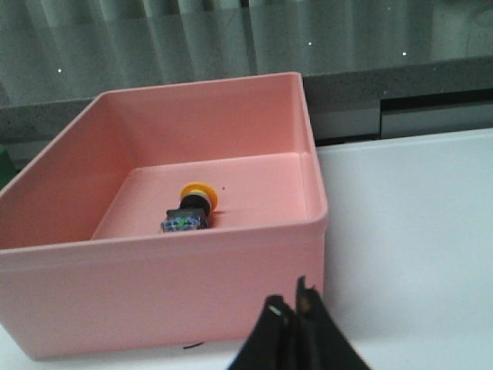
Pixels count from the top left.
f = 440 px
Input: If we only count the gripper's forward direction, how far is the pink bin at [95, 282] from the fingertips? Say it as you would aloud.
Output: Six inches.
Input: Is the pink bin leftward or rightward of the gripper?
Output: Left.
